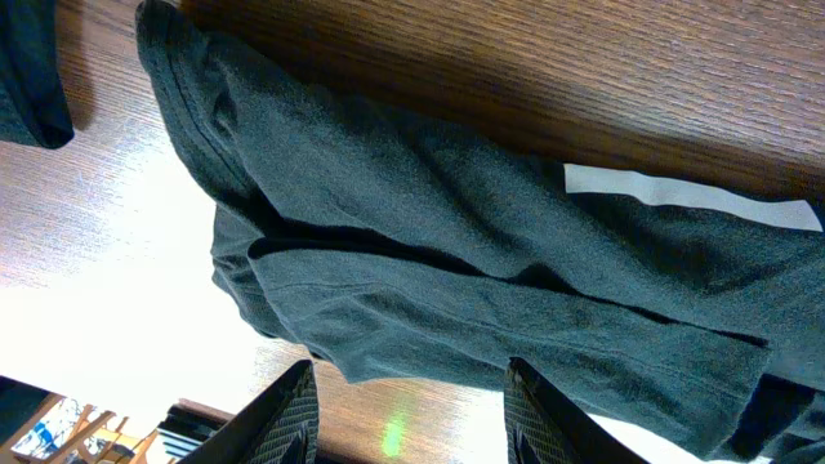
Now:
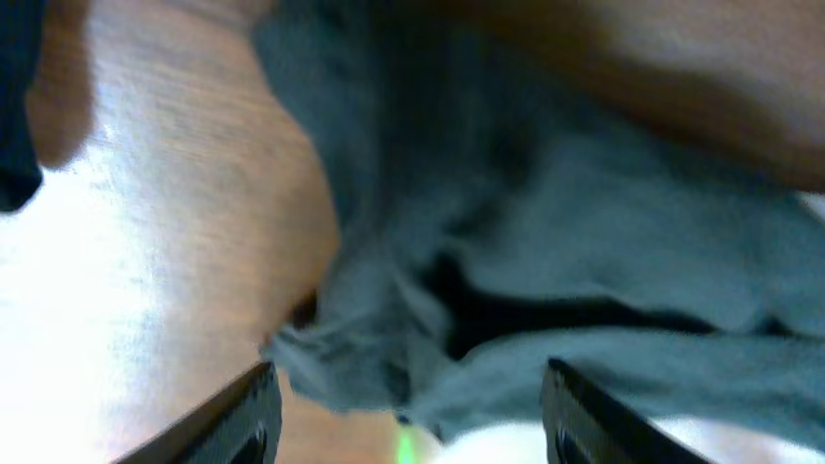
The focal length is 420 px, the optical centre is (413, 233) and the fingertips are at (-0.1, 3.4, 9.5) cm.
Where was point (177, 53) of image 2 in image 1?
[125, 58]
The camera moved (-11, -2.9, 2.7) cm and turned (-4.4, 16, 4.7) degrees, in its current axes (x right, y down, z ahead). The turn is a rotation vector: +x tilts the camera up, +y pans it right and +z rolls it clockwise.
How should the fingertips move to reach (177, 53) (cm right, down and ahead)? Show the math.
In image 1: (125, 58)
Lens distortion: small
Without the rotation = (125, 58) rotated by (4.4, -16, -4.7) degrees = (-138, -4)
Disparity in x = -138 − 177 = -315 px
Pixels from centre = -138 − 413 = -551 px
Depth = (focal length × move right − pixels from centre × move ahead) / disparity = (420 × (-11) − (-551) × 2.7) / (-315) = (-4620 − (-1487.7)) / (-315) = -3132.3 / (-315) = 9.9 cm
Right of the camera = (x − centre x) × depth / focal length = (177 − 413) × 9.9 / 420 = -5.6 cm
Down from the camera = (y − centre y) × depth / focal length = (53 − 233) × 9.9 / 420 = -4.2 cm
Offset = (right, down, depth) − fingertips = (-5.6, -4.2, 9.9) − (-0.1, 3.4, 9.5) = (-5.5, -7.6, 0.4) cm
Between the fingers? no
